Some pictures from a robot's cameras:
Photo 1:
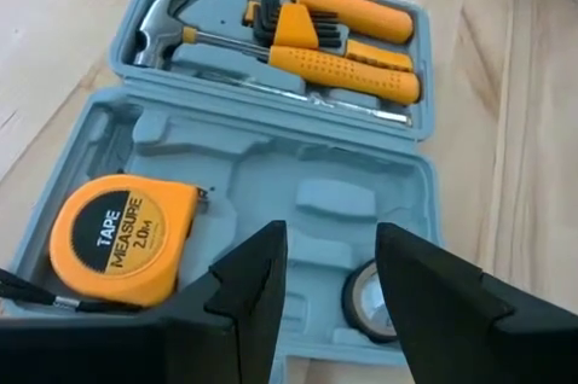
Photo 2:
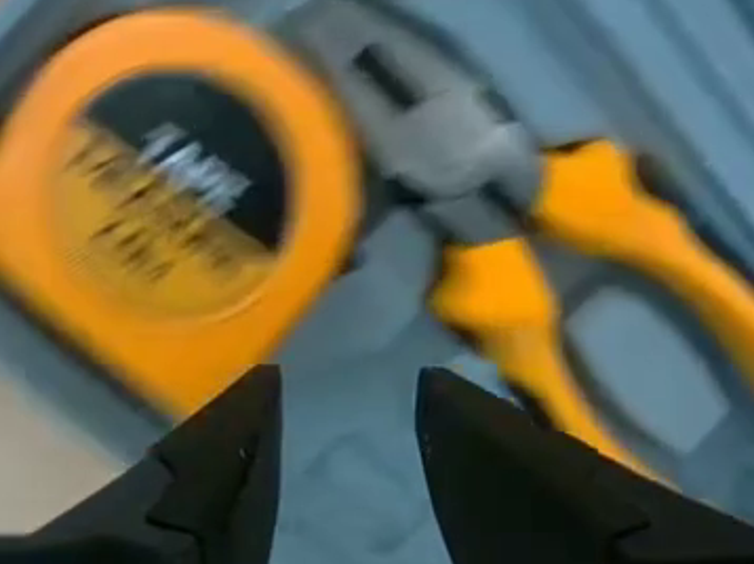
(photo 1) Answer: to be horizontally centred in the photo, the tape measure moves right.
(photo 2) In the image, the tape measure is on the left.
